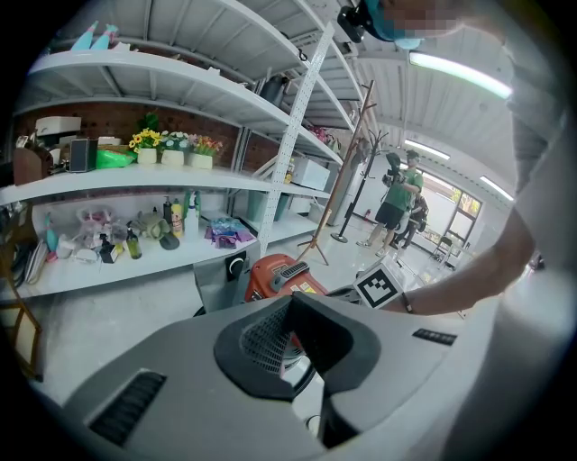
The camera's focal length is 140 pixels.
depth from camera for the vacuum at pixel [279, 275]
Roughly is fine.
0.3 m
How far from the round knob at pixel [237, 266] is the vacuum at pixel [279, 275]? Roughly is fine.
0.2 m
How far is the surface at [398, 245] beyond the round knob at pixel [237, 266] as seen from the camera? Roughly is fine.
2.7 m
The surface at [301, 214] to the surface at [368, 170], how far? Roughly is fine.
1.3 m
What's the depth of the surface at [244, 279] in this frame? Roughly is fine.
0.4 m
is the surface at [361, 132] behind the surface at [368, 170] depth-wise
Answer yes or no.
Yes
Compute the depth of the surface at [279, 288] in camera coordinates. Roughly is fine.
0.3 m
